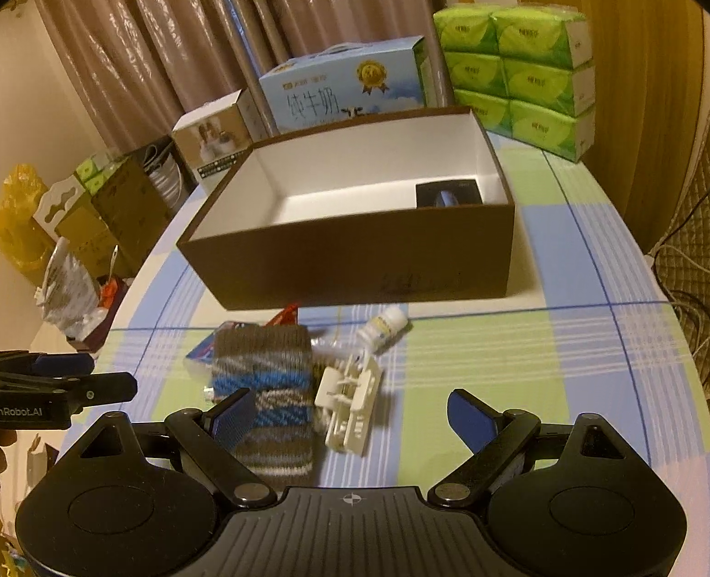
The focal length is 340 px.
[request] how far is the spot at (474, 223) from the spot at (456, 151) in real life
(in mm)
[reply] 249
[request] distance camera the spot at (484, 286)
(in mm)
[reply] 324
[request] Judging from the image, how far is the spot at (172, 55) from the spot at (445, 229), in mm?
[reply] 1596
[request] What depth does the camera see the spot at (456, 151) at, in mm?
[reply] 462
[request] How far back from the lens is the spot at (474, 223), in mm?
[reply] 269
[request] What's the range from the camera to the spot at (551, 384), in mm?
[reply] 259
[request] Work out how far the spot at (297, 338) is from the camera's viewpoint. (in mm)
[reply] 282
